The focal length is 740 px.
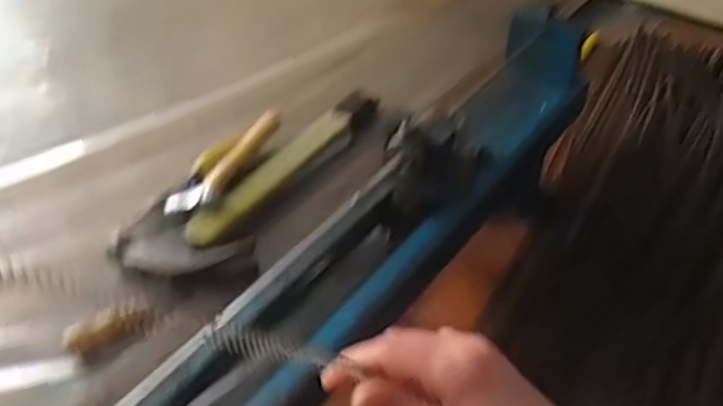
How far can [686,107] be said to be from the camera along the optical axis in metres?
0.77

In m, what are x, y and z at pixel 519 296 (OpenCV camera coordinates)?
(0.138, 0.081, 0.649)

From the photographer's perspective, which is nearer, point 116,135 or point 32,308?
point 32,308

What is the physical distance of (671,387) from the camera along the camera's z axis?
52.8 cm

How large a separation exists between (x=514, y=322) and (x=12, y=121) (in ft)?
1.93

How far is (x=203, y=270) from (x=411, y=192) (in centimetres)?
18.9

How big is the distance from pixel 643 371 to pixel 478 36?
62.2 cm

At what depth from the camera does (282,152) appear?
758 mm

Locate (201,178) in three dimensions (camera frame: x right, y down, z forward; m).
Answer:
(-0.156, -0.024, 0.723)

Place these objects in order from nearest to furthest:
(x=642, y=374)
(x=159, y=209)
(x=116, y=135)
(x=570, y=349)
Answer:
(x=642, y=374), (x=570, y=349), (x=159, y=209), (x=116, y=135)

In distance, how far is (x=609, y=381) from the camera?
0.57 meters

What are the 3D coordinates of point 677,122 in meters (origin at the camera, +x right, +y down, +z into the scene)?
(0.335, -0.085, 0.786)

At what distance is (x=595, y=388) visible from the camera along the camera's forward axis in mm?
577

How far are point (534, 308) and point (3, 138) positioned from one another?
0.60 metres

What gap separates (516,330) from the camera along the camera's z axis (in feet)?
2.14

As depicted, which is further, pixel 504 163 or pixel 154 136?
pixel 154 136

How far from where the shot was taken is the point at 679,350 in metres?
0.52

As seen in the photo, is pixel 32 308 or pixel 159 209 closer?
pixel 32 308

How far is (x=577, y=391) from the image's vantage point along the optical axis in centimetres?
59.0

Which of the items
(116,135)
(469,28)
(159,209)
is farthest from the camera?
(469,28)

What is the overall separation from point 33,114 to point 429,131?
531 mm

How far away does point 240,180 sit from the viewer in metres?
0.72

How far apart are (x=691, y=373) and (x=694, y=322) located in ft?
0.12
